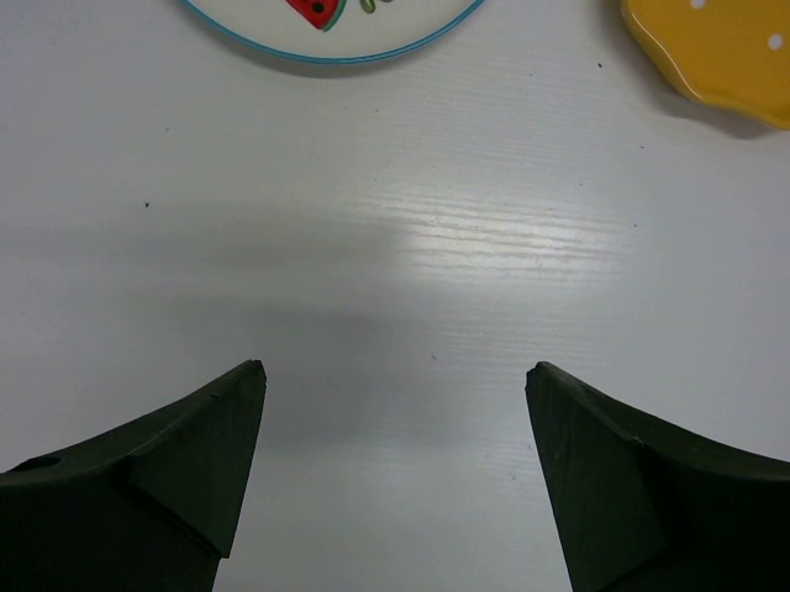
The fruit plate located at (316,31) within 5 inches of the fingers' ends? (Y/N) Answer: N
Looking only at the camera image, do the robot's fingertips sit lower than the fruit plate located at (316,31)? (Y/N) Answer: Y
